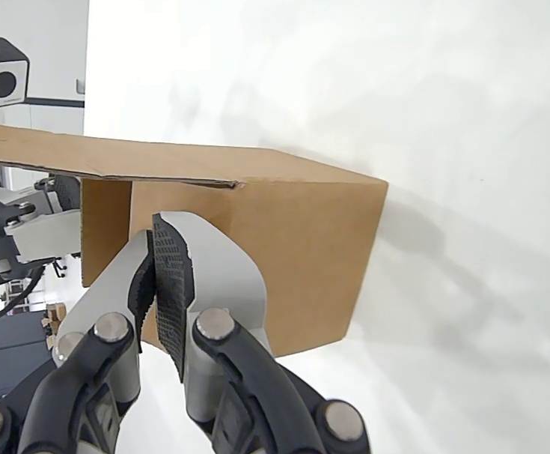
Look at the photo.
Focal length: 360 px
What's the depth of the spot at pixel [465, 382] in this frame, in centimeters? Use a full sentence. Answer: From the lens, the spot at pixel [465, 382] is about 14.7 cm away.
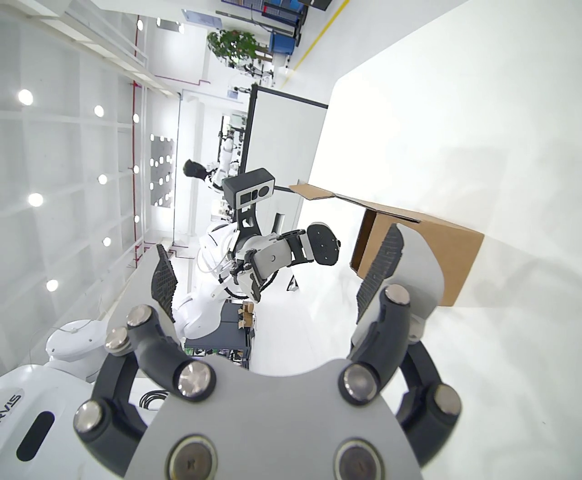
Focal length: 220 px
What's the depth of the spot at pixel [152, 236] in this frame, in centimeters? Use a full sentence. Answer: From the lens, the spot at pixel [152, 236] is about 636.5 cm away.
